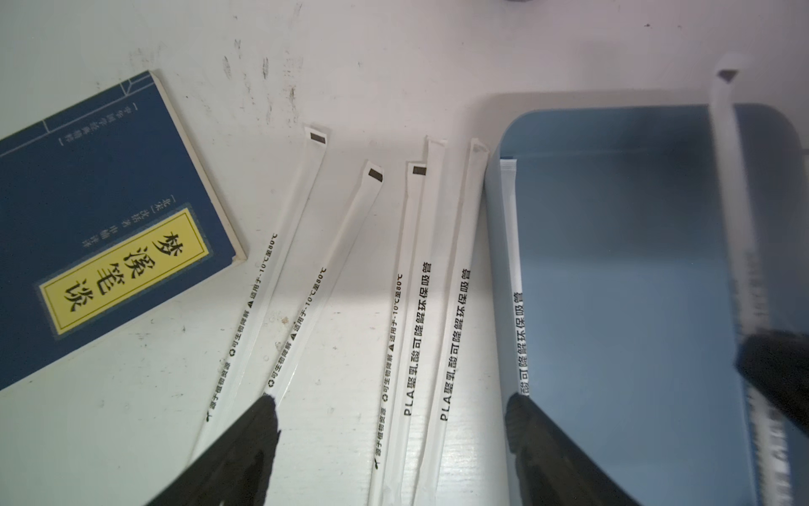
> In gripper-forward terms, how far away is the dark blue book at x=100, y=219 from the tips (cm)?
Measured along the approach axis, the fingertips are short of the dark blue book at x=100, y=219 by 9.7 cm.
> what's the side-to-side gap from the fingers to the dark blue book at x=100, y=219
(in cm)
The horizontal offset in the image from the tool tip to the dark blue book at x=100, y=219 is 18.0 cm left.
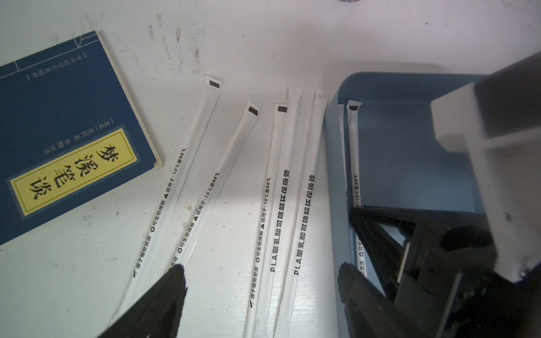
> In gripper-forward terms, how far away is the dark blue book at x=58, y=131 from the tips (cm)?
Measured along the approach axis, the fingertips are short of the dark blue book at x=58, y=131 by 9.3 cm.
> what's the side-to-side gap from the fingers to the dark blue book at x=58, y=131
(in cm)
The horizontal offset in the image from the tool tip to the dark blue book at x=58, y=131 is 17.6 cm left.
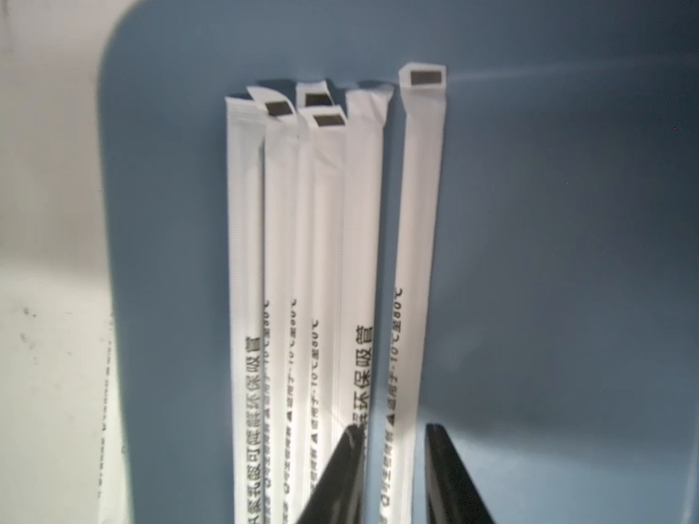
> In gripper-forward terms, how far away is the storage box at x=612, y=232 from the tips (cm)?
Measured along the approach axis, the fingertips are short of the storage box at x=612, y=232 by 2.4 cm.
> what's the side-to-side gap from the fingers to the storage box at x=612, y=232
(in cm)
The horizontal offset in the image from the tool tip to the storage box at x=612, y=232 is 6.7 cm right.
